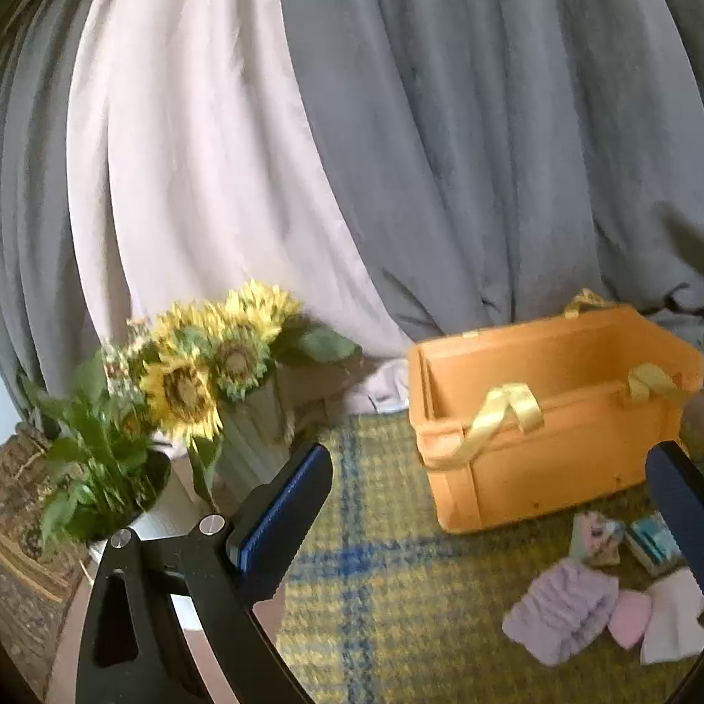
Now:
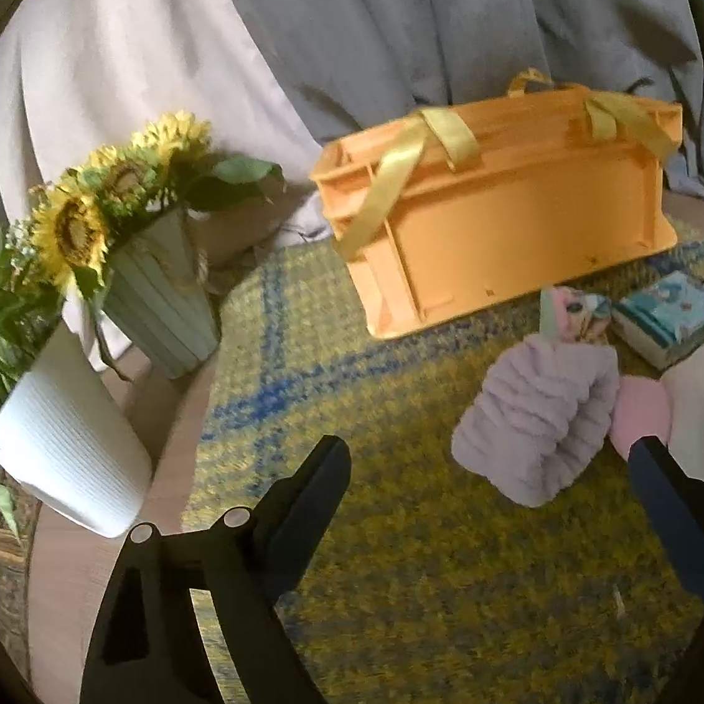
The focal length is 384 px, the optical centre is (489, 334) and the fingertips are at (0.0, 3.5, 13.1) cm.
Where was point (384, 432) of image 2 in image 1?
[451, 604]
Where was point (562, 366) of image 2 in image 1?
[582, 586]
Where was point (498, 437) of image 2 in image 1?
[535, 626]
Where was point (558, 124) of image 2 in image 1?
[605, 394]
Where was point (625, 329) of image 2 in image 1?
[632, 546]
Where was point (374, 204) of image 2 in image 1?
[462, 454]
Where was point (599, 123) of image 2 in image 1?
[636, 391]
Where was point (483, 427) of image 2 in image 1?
[526, 618]
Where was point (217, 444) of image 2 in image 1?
[305, 585]
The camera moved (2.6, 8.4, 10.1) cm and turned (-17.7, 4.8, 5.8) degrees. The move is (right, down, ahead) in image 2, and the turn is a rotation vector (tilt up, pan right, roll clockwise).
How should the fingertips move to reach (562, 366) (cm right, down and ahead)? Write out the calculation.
In image 1: (582, 586)
Lens distortion: too large to triangulate
Depth ≈ 17.6 cm
Right of the camera = (x − centre x) × depth ÷ focal length = (562 − 489) × 17.6 ÷ 384 = 3.3 cm
Down from the camera = (y − centre y) × depth ÷ focal length = (366 − 334) × 17.6 ÷ 384 = 1.5 cm
Offset = (right, down, depth) − fingertips = (3.3, 1.5, 17.6) − (0.0, 3.5, 13.1) = (3.3, -2.0, 4.5) cm
Between the fingers? no
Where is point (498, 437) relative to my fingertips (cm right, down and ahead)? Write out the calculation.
In image 1: (535, 626)
Lens distortion: too large to triangulate
Depth ≈ 17.4 cm
Right of the camera ≈ 0.5 cm
Down from the camera ≈ 4.8 cm
Offset = (right, down, depth) − fingertips = (0.5, 4.8, 17.4) − (0.0, 3.5, 13.1) = (0.5, 1.3, 4.3) cm
Between the fingers? no
